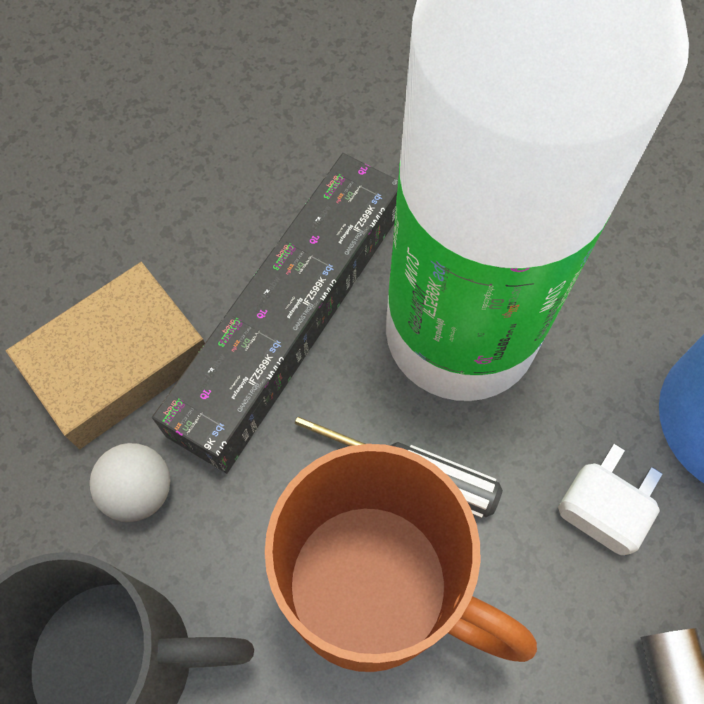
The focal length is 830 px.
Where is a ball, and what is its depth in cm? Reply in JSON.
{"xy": [129, 482], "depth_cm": 40.7}
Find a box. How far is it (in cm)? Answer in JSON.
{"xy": [108, 355], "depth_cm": 44.5}
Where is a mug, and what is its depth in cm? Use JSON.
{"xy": [96, 636], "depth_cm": 41.3}
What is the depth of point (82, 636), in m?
0.413
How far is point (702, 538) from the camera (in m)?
0.435
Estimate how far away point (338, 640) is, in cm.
41.2
